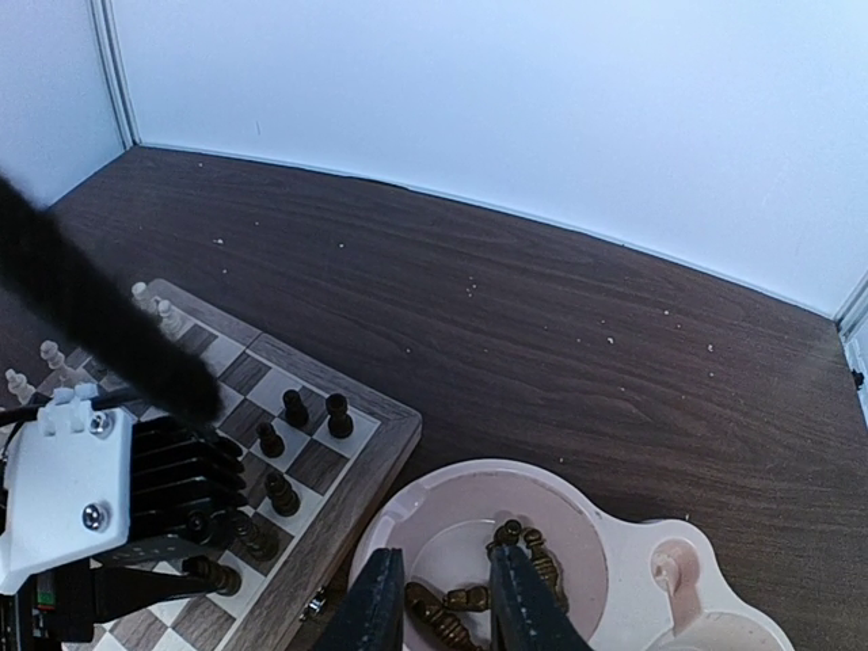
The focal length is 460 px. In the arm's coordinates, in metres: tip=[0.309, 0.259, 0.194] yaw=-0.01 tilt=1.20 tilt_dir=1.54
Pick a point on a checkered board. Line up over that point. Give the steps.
Checkered board: at (342, 478)
Where the gripper would land: (433, 640)
Offset right in the picture ≈ -0.057 m
Offset up in the picture ≈ 0.096 m
Picture right, in the arm's axes = (cos(yaw), sin(yaw)) = (cos(-0.01), sin(-0.01)) = (1.000, -0.010)
Picture up, in the arm's axes = (-sin(yaw), cos(yaw)) = (0.010, 1.000)
Move = offset right × picture right + offset up × picture up = -0.057 × (1.000, -0.010) + 0.096 × (0.010, 1.000) = (-0.056, 0.097) m
Goal = tip + move = (0.309, 0.259) + (-0.056, 0.097) = (0.253, 0.356) m
Length of the move = √((-0.056)² + 0.097²) = 0.112 m
Lined up to begin with (within 0.02 m)? 0.112 ≥ 0.02, so no
